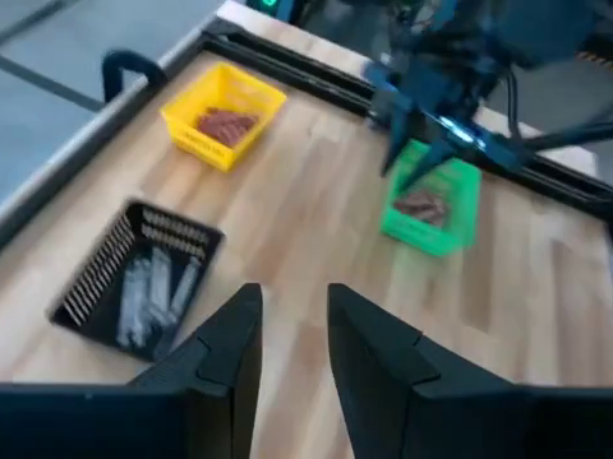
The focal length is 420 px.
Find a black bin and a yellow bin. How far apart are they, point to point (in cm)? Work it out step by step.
Black bin: at (146, 228), depth ≈ 46.7 cm
Yellow bin: at (227, 89), depth ≈ 62.7 cm
Offset across the image ≈ 22.7 cm
Depth offset = 62.7 - 46.7 = 16.0 cm
Distance = sqrt(offset across the image^2 + depth offset^2) = sqrt(22.7^2 + 16.0^2) = 27.8 cm
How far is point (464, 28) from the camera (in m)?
0.377
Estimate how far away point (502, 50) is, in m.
0.352
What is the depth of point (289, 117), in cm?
65.7
